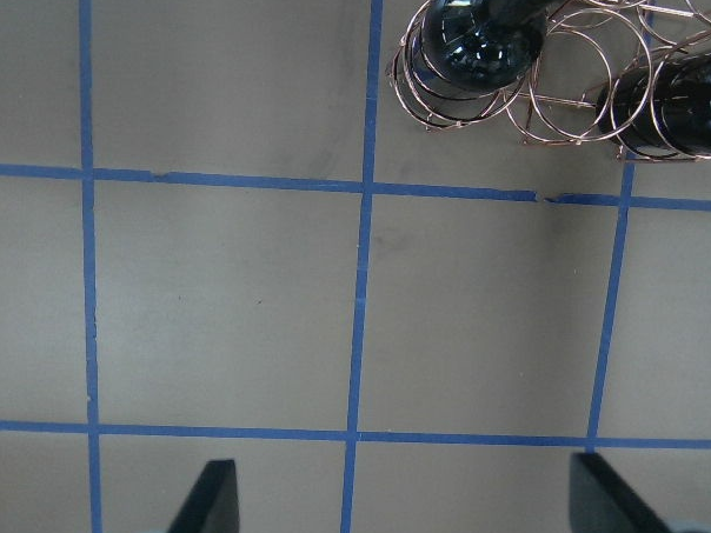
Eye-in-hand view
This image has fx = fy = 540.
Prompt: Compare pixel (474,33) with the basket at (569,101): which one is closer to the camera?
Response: Pixel (474,33)

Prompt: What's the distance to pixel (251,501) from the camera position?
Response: 53.7 cm

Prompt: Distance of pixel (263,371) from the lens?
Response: 51.3 cm

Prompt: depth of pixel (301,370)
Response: 51.4 cm

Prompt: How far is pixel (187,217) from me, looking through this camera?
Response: 48.5 cm

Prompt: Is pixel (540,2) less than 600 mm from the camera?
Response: Yes

